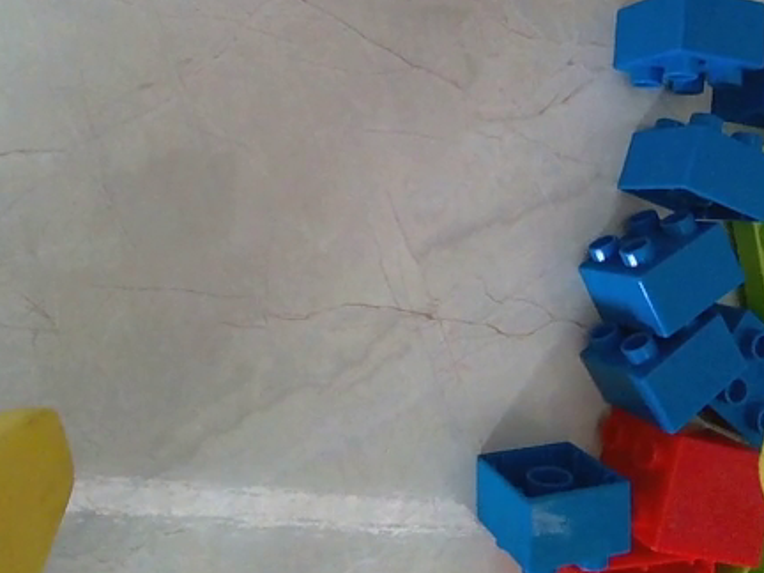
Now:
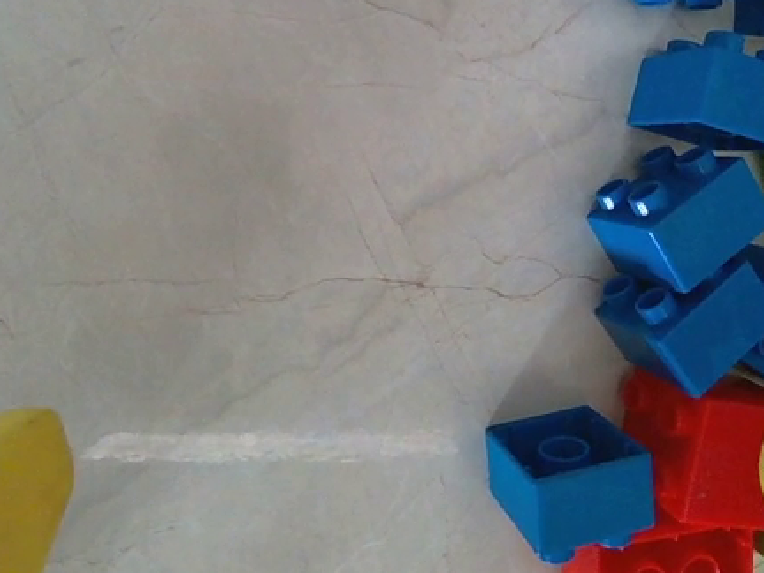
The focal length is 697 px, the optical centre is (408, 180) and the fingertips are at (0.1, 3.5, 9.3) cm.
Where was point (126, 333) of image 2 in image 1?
[161, 338]
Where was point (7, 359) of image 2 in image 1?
[49, 354]
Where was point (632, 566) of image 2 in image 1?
out of view
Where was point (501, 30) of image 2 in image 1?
[516, 96]
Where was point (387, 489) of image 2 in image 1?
[383, 508]
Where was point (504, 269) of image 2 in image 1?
[504, 309]
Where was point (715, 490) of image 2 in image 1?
[684, 522]
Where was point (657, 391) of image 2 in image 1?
[634, 429]
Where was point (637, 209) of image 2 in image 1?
[627, 260]
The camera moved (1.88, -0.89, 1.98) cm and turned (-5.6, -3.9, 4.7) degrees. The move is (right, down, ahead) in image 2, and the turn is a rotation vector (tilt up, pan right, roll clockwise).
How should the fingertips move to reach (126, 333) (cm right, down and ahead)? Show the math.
In image 1: (161, 338)
Lens distortion: small
Without the rotation = (161, 338) rotated by (5.6, 3.9, -4.7) degrees = (228, 282)
Shift in x = 228 - 126 = 102 px
Pixels from centre = 228 - 408 = -180 px
Depth = (focal length * move right - pixels from centre * move ahead) / shift = (697 * 1.88 - (-180) * 1.98) / 102 = (1310.36 - (-356.4)) / 102 = 1666.76 / 102 = 16.3 cm
Right of the camera = (x - centre x) * depth / focal length = (126 - 408) * 16.3 / 697 = -6.6 cm
Down from the camera = (y - centre y) * depth / focal length = (333 - 180) * 16.3 / 697 = 3.6 cm
From the fingertips = (right, down, depth) - fingertips = (-6.6, 3.6, 16.3) - (0.1, 3.5, 9.3) = (-6.7, 0.1, 7.0) cm
Would the fingertips close on that exact spot? no
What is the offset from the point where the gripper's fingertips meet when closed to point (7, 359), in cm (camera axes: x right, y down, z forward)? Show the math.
In image 1: (49, 354)
Lens distortion: small
Without the rotation = (49, 354) rotated by (5.6, 3.9, -4.7) degrees = (125, 304)
Shift in x = 125 - 7 = 118 px
Pixels from centre = 125 - 408 = -283 px
Depth = (focal length * move right - pixels from centre * move ahead) / shift = (697 * 1.88 - (-283) * 1.98) / 118 = (1310.36 - (-560.34)) / 118 = 1870.7 / 118 = 15.9 cm
Right of the camera = (x - centre x) * depth / focal length = (7 - 408) * 15.9 / 697 = -9.1 cm
Down from the camera = (y - centre y) * depth / focal length = (359 - 180) * 15.9 / 697 = 4.1 cm
From the fingertips = (right, down, depth) - fingertips = (-9.1, 4.1, 15.9) - (0.1, 3.5, 9.3) = (-9.2, 0.6, 6.6) cm
Would the fingertips close on that exact spot? no
